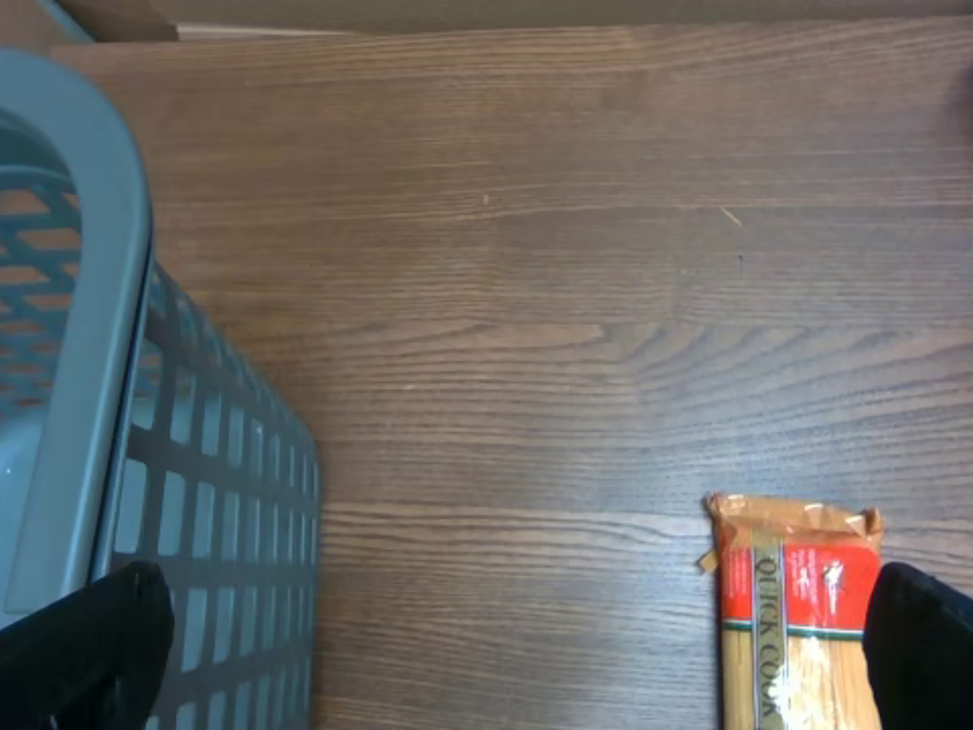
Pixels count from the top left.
You're trying to reach the grey basket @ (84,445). Move left or right? Tell me briefly.
=> Left!
You're trying to reach the pasta pack. Move left or right? Tell me briefly.
=> Right!
Suppose you drive the end effector forward by 400 mm. Would you still come up short of the pasta pack?
=> nope
